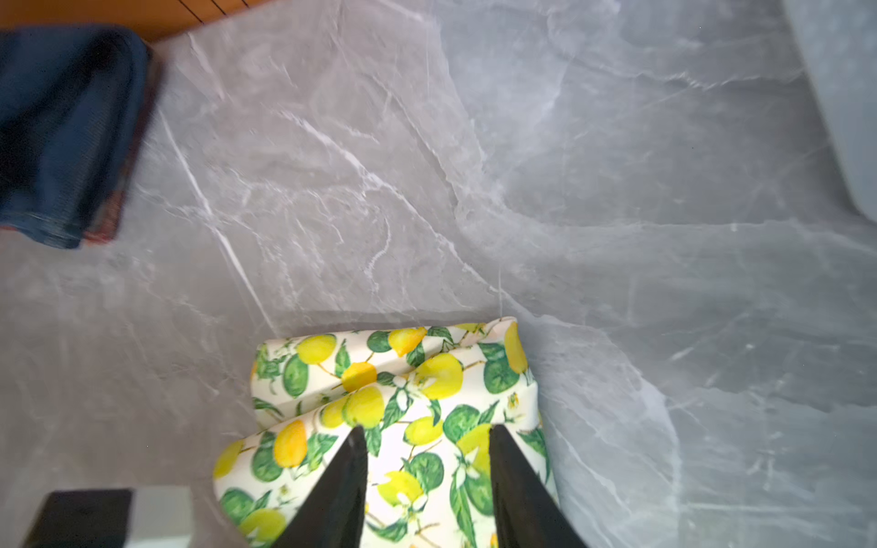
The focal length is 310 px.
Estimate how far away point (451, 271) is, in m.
0.201
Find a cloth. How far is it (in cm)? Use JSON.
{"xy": [425, 385], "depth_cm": 15.6}
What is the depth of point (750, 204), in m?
0.158
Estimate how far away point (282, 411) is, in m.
0.197
